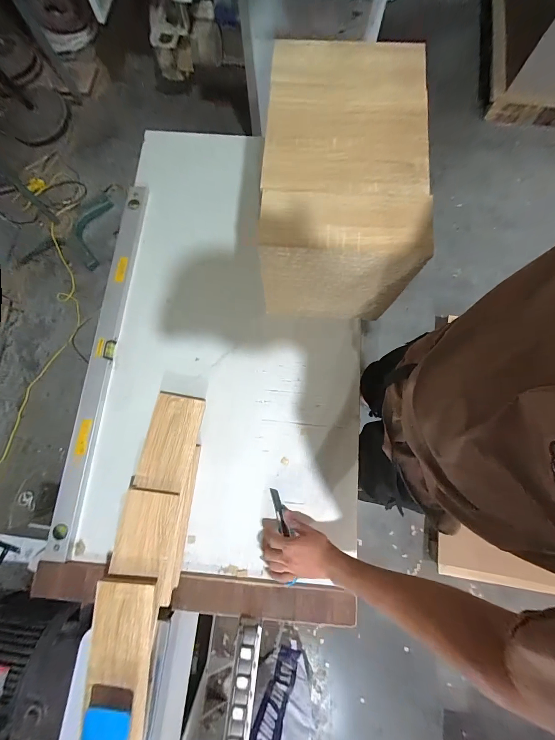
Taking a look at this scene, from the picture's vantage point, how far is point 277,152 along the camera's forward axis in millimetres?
511

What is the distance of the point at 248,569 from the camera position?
65.0 cm

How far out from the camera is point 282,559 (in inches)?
22.71

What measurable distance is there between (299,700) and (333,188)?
1847 millimetres

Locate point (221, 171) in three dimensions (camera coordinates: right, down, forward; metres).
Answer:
(-0.200, -0.706, 1.004)

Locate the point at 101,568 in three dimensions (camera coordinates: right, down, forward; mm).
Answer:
(-386, 436, 621)

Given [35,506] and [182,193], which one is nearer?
[182,193]

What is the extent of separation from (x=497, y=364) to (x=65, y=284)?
6.843 ft

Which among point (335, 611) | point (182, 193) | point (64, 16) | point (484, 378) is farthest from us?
point (64, 16)

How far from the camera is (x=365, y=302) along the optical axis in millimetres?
670

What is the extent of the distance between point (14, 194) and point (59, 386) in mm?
1001

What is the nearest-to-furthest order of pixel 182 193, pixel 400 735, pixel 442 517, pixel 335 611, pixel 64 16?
pixel 442 517 → pixel 335 611 → pixel 182 193 → pixel 400 735 → pixel 64 16

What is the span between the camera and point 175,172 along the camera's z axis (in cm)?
99.1

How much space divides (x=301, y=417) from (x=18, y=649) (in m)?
0.831

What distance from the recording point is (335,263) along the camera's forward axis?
20.59 inches

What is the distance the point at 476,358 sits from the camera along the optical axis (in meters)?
0.369

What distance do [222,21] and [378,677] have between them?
10.574 ft

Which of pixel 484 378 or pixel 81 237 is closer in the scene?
pixel 484 378

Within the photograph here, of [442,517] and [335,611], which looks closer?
[442,517]

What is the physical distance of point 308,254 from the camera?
19.69 inches

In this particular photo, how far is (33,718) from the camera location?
55.7 cm

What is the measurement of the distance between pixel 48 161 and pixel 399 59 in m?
1.882

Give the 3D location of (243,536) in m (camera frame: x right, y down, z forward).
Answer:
(-0.081, 0.394, 0.668)
